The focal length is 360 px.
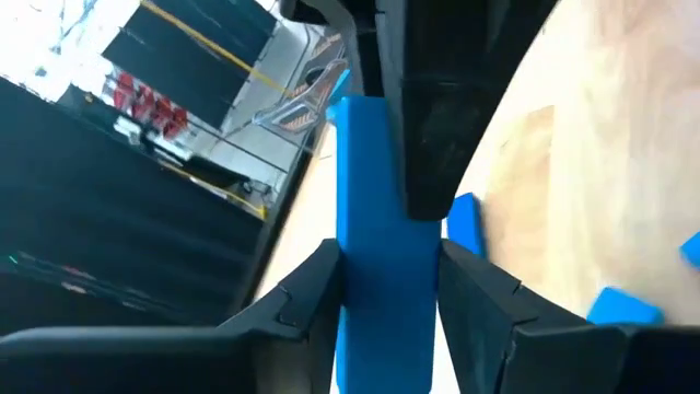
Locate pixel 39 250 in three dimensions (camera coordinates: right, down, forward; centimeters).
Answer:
(-96.5, 15.2, 108.3)

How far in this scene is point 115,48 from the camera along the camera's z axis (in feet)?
10.746

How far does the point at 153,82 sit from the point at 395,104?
4.071 meters

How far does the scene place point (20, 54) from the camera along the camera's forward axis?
8.590 ft

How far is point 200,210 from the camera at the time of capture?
1.468 m

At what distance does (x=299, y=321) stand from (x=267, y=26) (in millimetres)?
4685

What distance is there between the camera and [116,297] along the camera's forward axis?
1.203m

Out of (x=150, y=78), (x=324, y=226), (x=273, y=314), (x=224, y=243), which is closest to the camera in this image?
(x=273, y=314)

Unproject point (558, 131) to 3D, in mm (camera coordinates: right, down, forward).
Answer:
(155, -52, 265)

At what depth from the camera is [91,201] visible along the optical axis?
47.15 inches

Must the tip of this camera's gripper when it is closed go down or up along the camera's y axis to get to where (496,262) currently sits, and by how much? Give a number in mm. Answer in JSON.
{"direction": "down", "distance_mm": 24}

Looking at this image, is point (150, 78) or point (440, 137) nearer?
point (440, 137)

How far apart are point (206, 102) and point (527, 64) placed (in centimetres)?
398.1

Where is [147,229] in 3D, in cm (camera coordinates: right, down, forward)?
(-76.3, 10.5, 130.8)

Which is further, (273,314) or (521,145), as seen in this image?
(521,145)

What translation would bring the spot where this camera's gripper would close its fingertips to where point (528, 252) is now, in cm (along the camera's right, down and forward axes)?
(10.7, 1.5, 12.6)

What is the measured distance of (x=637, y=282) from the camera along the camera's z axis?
7.31 inches

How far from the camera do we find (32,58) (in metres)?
2.673

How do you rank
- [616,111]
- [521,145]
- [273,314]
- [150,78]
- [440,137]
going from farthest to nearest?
[150,78]
[521,145]
[616,111]
[440,137]
[273,314]

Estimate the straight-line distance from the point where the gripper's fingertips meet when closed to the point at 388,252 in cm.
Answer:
1.0

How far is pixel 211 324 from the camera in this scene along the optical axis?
1.392 meters

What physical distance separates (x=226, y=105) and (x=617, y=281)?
164.93 inches

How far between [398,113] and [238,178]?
9.668 ft

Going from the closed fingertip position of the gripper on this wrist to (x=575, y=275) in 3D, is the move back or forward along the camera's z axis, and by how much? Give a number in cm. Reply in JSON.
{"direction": "forward", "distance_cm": 9.9}

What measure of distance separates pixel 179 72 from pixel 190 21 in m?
0.571

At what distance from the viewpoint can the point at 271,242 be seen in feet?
1.639
